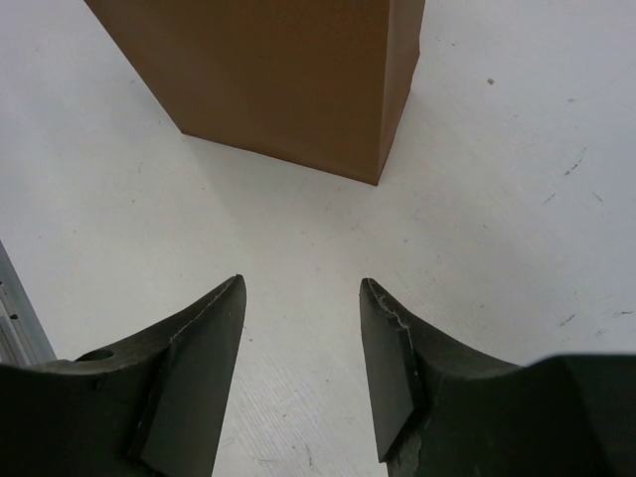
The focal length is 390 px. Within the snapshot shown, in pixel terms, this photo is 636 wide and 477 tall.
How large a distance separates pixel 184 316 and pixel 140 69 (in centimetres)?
27.8

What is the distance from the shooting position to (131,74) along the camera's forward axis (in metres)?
0.431

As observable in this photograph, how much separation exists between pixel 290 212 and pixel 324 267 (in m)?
0.062

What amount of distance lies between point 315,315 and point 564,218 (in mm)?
228

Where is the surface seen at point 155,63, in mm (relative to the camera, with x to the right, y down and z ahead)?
(-121, -135, 287)

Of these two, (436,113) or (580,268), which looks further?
(436,113)

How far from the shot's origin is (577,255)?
319 millimetres

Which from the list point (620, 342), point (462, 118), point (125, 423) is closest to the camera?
point (125, 423)

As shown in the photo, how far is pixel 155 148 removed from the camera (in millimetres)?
399

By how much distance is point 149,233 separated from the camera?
37.3 cm

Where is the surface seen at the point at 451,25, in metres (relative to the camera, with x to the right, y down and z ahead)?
(0.137, -0.225, 0.396)

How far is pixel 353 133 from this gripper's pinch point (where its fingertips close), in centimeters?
16.7

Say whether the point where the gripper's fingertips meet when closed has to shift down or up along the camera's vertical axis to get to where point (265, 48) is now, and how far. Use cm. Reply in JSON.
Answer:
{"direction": "up", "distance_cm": 13.0}

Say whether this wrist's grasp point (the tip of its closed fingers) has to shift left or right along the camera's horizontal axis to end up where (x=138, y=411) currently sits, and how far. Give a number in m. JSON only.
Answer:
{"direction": "left", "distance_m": 0.024}

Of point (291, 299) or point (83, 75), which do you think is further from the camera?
point (83, 75)

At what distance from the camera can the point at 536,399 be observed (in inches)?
1.45

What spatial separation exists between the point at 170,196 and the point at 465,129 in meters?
0.290

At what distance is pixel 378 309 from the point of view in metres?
0.111

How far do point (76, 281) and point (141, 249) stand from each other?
70 millimetres

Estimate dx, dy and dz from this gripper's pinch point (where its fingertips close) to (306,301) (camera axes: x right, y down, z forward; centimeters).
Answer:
(-0.4, 3.3, 18.7)

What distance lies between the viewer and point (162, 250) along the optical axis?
0.367m

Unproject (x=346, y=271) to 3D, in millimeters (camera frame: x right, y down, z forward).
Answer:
(24, 24, 340)

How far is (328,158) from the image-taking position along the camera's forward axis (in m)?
0.337

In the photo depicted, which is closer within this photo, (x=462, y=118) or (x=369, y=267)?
(x=369, y=267)

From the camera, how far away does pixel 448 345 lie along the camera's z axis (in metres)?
0.084

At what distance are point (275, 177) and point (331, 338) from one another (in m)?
0.159

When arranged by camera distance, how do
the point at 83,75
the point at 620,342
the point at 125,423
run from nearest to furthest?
the point at 125,423
the point at 620,342
the point at 83,75
